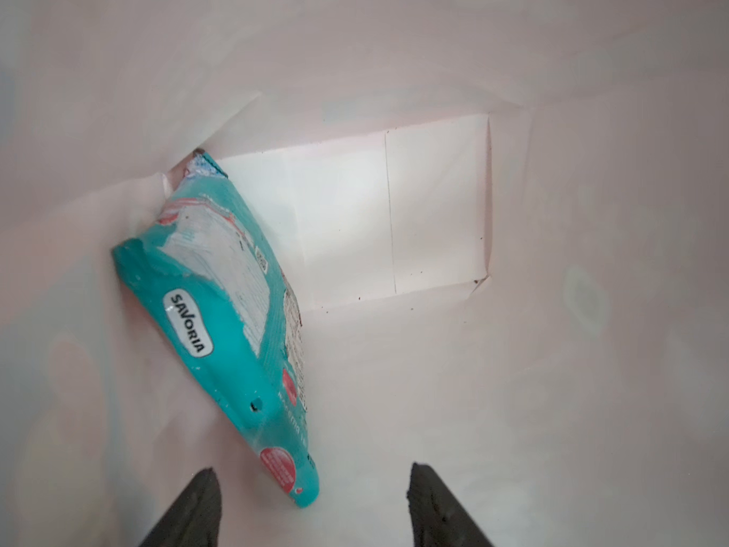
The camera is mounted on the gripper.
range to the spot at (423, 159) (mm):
259
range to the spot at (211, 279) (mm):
122
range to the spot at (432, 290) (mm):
295
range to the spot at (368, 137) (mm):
245
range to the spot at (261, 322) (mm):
148
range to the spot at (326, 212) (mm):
260
